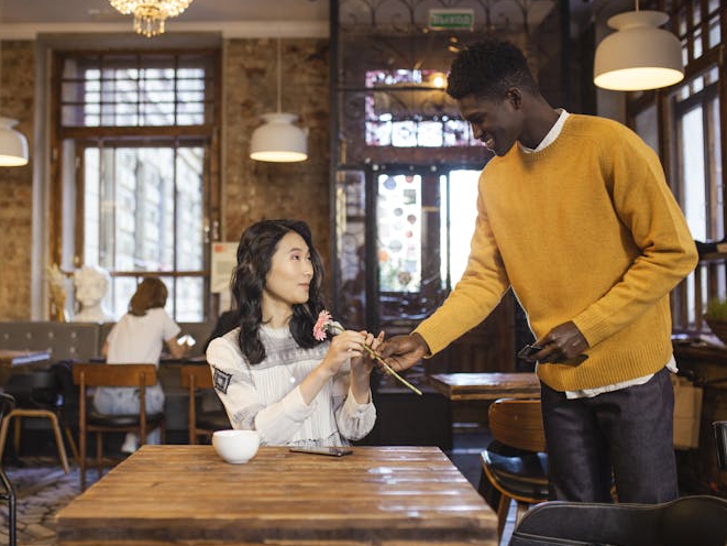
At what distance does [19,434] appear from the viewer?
6.03 m

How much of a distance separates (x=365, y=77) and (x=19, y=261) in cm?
381

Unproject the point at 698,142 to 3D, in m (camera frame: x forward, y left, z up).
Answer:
(5.83, -2.47, 0.96)

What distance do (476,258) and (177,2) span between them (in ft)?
10.4

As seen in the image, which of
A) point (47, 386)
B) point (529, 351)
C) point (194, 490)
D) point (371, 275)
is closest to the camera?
point (194, 490)

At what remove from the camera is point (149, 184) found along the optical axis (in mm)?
8109

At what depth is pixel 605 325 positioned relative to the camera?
170 cm

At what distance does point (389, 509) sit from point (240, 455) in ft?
1.52

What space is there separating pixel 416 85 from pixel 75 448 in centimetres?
415

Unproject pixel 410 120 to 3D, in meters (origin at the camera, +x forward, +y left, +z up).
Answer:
(7.20, -0.43, 1.38)

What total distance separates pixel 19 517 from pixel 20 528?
250mm

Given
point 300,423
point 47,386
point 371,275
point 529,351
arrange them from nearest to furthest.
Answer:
point 529,351 → point 300,423 → point 47,386 → point 371,275

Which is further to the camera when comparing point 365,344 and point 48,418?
point 48,418

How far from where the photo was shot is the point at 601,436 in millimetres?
1884

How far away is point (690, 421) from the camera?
4.34 metres

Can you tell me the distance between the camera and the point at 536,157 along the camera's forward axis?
6.29 ft

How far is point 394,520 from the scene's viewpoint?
121 cm

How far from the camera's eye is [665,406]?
5.91 feet

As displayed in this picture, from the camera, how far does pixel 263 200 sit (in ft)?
25.5

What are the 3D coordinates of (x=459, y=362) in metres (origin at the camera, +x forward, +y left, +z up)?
(7.30, -0.88, -0.82)

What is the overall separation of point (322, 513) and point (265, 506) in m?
0.10

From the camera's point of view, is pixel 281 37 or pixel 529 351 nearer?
pixel 529 351
